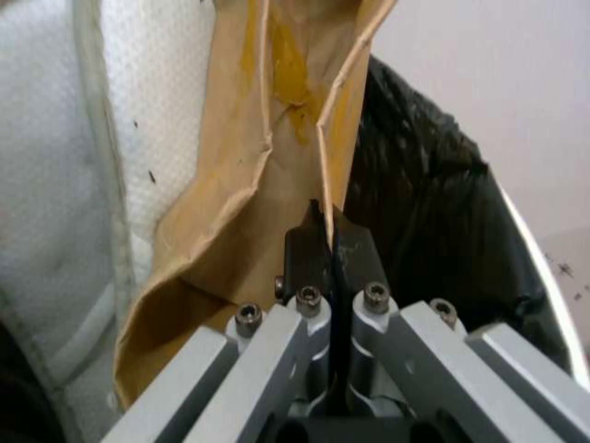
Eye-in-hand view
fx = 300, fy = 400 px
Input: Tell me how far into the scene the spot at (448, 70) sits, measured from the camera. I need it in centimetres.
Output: I'd estimate 60.7 centimetres.
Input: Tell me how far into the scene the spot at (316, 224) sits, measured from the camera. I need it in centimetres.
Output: I'd estimate 12.9 centimetres.
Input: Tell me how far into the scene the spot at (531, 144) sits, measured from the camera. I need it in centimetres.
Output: I'd estimate 55.5 centimetres.
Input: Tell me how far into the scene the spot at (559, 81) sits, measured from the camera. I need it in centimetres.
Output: I'd estimate 51.0 centimetres.
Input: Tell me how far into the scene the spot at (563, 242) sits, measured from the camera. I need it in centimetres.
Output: I'd estimate 56.4 centimetres.
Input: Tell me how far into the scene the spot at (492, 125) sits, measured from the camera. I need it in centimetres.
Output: I'd estimate 58.5 centimetres.
